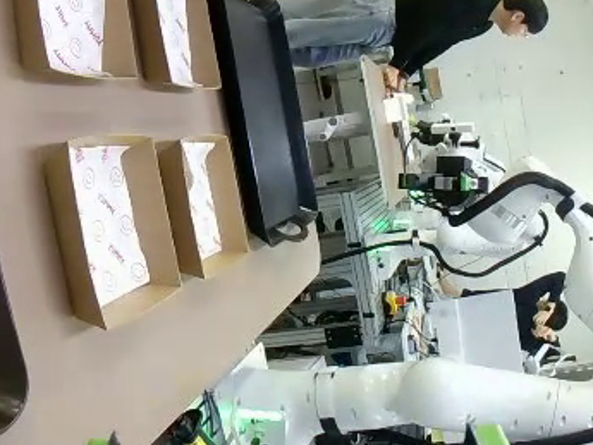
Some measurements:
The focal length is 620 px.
Q1. Roughly how far is point [298, 155] from point [296, 186] in the actual scene?
A1. 5.5 centimeters

Q2. Estimate the distance from the camera to point [296, 195].
A2. 103.0 centimeters

Q3. Not the pixel distance, the real one: how far is point [361, 275] from point [361, 110]?
A3. 72.9 centimeters

Q4. depth of point [298, 155]
A4. 104.8 centimeters

Q5. From the camera's point of view, how much farther is point [361, 110] than point [296, 186]?
A5. 162.7 centimeters

Q6. Of point [183, 304] and point [361, 304], which one is farther from the camera?
A6. point [361, 304]

